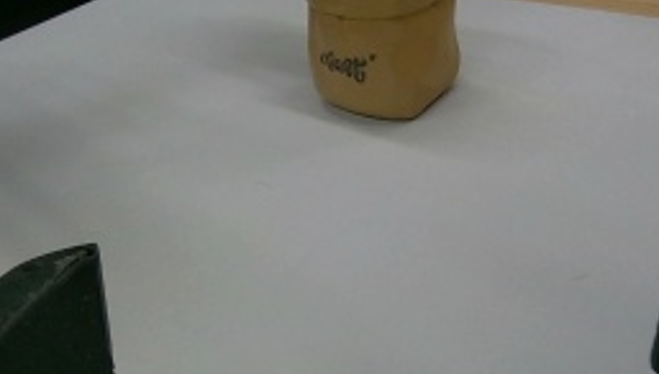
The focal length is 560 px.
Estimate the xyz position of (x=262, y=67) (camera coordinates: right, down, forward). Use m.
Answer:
(-0.047, -0.083, 0.398)

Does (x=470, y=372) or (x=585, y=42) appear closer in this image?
(x=470, y=372)

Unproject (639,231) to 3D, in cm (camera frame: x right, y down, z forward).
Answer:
(11.7, 1.7, 20.9)

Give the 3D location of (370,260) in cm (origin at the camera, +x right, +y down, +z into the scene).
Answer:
(1.7, 3.0, 22.5)

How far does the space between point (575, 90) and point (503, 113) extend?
42mm

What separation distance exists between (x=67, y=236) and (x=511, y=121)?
23.2 cm

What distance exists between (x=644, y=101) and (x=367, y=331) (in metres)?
0.189

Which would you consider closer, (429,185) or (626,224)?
(626,224)

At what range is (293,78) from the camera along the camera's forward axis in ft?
1.234

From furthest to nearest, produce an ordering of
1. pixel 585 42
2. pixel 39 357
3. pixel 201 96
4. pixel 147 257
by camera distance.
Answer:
pixel 201 96, pixel 585 42, pixel 147 257, pixel 39 357

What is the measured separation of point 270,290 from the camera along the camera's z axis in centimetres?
22.2

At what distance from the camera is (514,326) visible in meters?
0.186

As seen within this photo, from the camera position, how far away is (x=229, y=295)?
224 mm

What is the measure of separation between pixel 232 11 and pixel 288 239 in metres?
0.328

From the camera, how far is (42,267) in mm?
76

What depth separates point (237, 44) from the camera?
1.454 ft

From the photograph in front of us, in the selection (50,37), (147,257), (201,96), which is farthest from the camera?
(50,37)

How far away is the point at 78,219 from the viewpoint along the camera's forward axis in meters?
0.289

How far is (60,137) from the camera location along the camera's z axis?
0.373 m

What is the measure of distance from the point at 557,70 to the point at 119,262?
25.5 centimetres

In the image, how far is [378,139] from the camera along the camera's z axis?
0.296 meters

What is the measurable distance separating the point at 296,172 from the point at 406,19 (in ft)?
0.302

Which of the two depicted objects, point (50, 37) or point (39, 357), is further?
point (50, 37)
